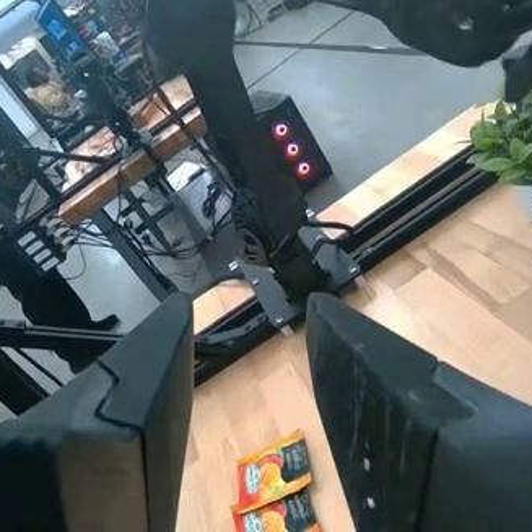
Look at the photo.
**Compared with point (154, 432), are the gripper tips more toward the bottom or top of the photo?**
The gripper tips are closer to the top edge than point (154, 432).

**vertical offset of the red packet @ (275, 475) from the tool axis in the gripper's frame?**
You'd move 32.6 centimetres down.

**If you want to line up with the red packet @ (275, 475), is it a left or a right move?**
Pretty sure it's right.

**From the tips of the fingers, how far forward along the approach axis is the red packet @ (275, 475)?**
28.6 centimetres or so.

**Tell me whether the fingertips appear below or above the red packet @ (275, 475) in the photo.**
The fingertips appear above the red packet @ (275, 475) in the photo.

